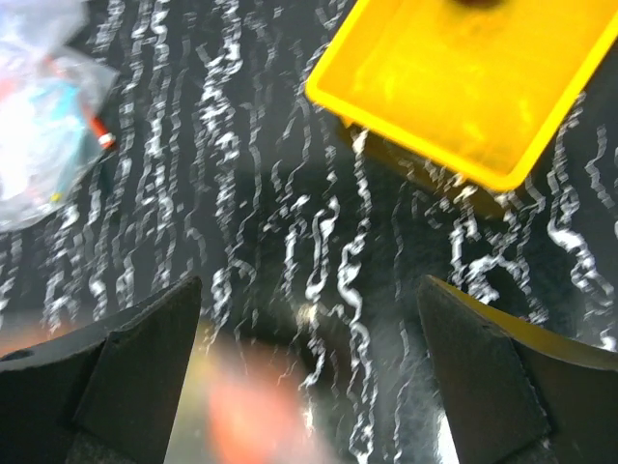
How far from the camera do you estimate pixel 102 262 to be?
22.30 inches

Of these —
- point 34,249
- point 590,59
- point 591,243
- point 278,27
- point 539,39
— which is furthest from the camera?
point 34,249

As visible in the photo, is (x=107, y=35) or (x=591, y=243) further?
(x=107, y=35)

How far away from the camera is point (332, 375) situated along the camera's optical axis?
1.371 feet

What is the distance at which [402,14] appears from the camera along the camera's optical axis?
0.46 m

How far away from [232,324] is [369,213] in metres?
0.22

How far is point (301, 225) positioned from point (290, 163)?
0.08 metres

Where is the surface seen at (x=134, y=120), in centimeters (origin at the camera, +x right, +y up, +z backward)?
(-28.3, 18.3, -59.5)

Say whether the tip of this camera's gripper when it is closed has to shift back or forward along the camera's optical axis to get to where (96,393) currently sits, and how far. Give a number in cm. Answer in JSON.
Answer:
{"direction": "back", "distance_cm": 7.2}

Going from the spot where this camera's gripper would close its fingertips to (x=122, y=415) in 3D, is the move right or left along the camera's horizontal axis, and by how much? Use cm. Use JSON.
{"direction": "left", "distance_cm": 4.3}

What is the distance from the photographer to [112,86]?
0.63m

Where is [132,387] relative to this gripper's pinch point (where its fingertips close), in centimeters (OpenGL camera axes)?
(-4.3, -1.8, 5.6)

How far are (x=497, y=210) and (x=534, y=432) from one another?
0.35m

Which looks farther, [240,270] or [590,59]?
[240,270]

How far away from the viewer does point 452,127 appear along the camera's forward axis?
1.368ft

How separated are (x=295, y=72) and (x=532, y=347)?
49.6cm

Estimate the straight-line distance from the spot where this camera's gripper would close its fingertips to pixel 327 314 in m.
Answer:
0.29

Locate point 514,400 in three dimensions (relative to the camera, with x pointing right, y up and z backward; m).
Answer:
(0.043, -0.035, -0.080)

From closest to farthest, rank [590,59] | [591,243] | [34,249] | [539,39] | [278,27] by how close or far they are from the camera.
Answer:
1. [590,59]
2. [591,243]
3. [539,39]
4. [278,27]
5. [34,249]

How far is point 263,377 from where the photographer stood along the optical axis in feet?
1.46

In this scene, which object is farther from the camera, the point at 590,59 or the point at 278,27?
the point at 278,27

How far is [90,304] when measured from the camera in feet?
1.84

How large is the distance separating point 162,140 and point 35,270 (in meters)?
0.31

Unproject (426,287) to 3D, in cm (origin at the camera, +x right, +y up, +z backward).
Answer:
(4.3, -2.0, -14.5)

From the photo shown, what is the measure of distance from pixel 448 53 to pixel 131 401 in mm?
468

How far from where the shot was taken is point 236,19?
559 millimetres

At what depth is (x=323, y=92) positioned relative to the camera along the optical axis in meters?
0.41
